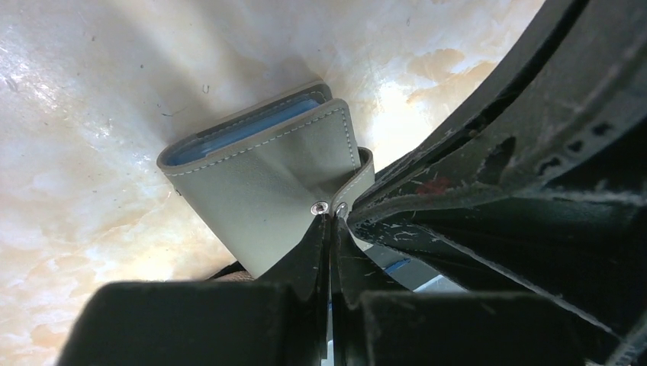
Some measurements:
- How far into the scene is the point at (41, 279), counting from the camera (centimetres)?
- I'd estimate 15.5 centimetres.
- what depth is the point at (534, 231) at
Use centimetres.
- Its depth is about 7.2 centimetres.
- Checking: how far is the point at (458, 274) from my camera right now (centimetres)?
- That's 10.0 centimetres.
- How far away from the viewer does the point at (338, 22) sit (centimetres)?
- Approximately 12.6 centimetres.
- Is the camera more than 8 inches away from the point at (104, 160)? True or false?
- false
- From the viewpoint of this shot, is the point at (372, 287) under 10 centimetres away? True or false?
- true
